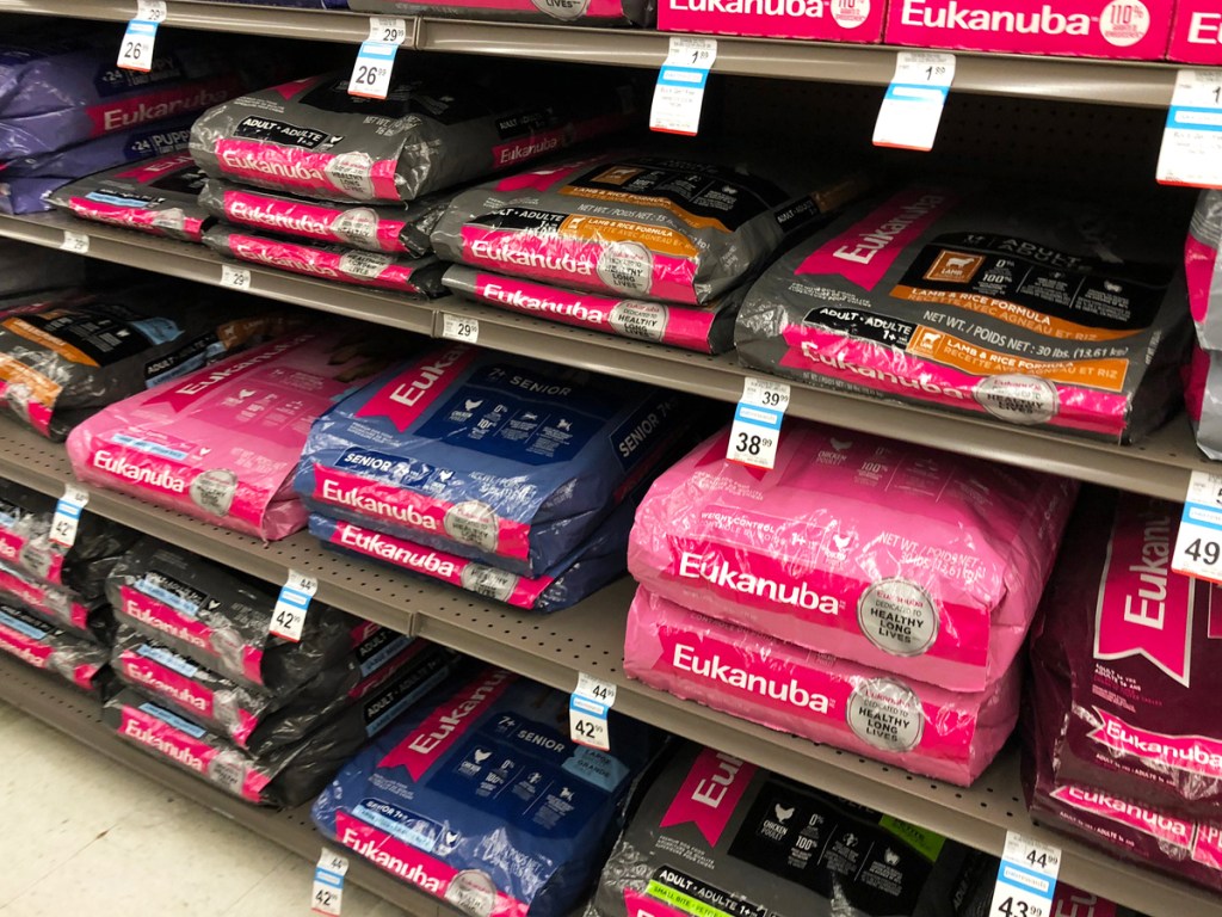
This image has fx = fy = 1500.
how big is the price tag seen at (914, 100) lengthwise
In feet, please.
0.3 feet.

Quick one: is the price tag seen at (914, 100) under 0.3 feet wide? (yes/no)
Yes.

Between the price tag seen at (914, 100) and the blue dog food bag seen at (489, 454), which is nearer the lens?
The price tag.

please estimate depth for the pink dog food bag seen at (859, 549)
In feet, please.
4.4 feet.

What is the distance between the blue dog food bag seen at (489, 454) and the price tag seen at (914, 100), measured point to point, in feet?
2.1 feet.

